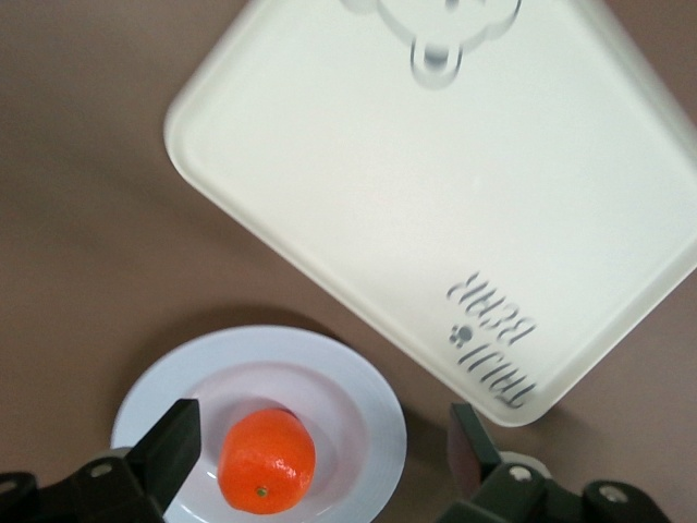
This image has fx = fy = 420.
pixel of the plate:
365,398
point-to-point distance point 647,148–point 322,393:
12 in
pixel of the orange:
268,462
depth of point 131,254:
12 in
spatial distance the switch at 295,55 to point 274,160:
not in this picture
